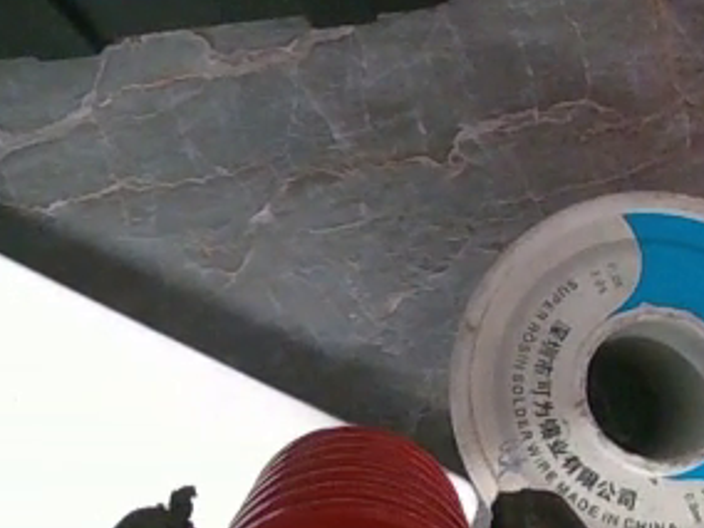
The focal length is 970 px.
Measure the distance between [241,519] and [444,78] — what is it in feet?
0.528

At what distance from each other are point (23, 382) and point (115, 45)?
88 millimetres

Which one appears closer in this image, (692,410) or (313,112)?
(692,410)

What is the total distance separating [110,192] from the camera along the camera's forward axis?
0.234m

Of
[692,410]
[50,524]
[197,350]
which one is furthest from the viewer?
[197,350]

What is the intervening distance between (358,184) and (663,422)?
9.7 cm

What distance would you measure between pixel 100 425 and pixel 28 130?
0.080 metres

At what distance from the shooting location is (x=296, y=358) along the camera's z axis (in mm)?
222

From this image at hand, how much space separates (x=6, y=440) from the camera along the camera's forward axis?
0.687 feet

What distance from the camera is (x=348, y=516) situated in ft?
0.265

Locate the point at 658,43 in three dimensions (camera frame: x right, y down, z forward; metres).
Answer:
(0.072, -0.052, 0.229)

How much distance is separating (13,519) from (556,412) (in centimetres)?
12.0

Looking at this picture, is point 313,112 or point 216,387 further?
point 313,112

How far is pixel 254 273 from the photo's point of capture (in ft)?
0.745

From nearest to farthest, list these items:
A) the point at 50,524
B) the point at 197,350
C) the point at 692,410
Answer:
the point at 692,410
the point at 50,524
the point at 197,350

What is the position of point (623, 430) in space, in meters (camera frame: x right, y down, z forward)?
(0.043, 0.026, 0.157)

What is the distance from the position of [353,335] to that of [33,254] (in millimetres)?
81

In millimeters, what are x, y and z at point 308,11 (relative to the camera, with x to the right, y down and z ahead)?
(-10, -59, 223)

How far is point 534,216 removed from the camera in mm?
223

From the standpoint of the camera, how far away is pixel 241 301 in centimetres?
22.6

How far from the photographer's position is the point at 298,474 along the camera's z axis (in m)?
0.093

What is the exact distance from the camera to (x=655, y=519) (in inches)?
5.95
